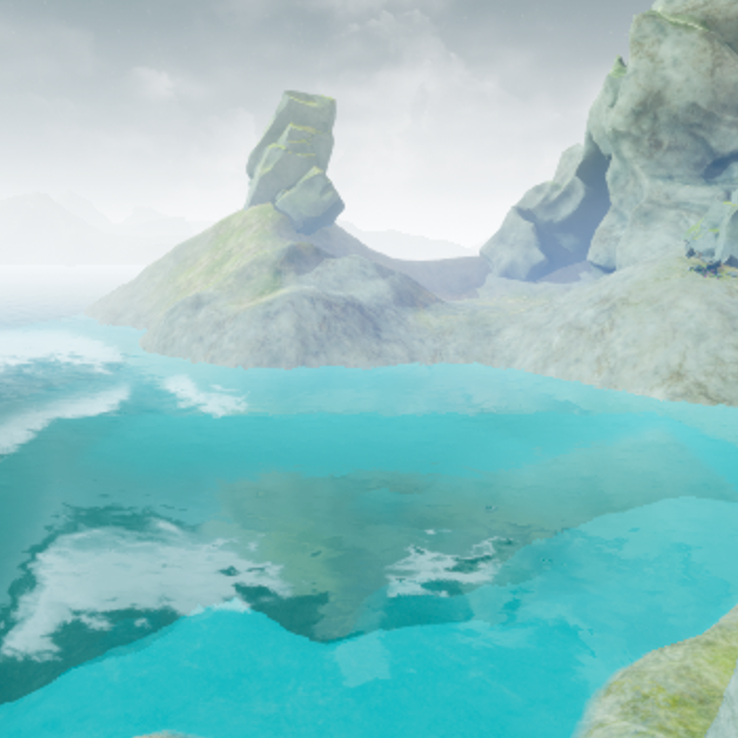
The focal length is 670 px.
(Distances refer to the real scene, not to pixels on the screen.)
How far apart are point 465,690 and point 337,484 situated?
21.8 m

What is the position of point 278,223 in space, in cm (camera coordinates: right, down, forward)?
(-945, -1515, 6745)

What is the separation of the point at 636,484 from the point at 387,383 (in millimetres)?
14938

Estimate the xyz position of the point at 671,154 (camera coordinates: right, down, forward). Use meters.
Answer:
(23.61, -17.12, 53.28)

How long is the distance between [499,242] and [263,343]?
37.5 meters

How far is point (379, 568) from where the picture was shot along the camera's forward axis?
96.6 feet

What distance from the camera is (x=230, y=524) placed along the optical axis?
110 ft

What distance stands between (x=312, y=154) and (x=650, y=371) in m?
46.8

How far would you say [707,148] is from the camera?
2079 inches

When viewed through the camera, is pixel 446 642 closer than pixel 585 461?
Yes

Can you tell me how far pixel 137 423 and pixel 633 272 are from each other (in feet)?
109

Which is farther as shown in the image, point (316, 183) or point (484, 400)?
point (316, 183)

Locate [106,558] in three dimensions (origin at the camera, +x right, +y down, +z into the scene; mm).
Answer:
(-12682, 8816, 32987)

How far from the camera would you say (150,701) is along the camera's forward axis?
1259 cm

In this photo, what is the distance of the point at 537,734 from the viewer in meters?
12.4

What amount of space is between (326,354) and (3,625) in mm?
23830

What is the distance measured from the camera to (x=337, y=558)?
101ft

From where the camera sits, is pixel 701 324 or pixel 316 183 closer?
pixel 701 324

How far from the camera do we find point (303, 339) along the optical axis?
44549 mm

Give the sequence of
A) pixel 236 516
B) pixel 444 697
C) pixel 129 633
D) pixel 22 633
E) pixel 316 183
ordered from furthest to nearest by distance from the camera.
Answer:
pixel 316 183
pixel 236 516
pixel 22 633
pixel 129 633
pixel 444 697

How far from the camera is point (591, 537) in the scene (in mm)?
24070

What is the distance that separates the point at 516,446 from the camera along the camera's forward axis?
114 feet

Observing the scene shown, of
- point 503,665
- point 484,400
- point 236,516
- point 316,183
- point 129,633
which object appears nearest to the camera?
point 503,665
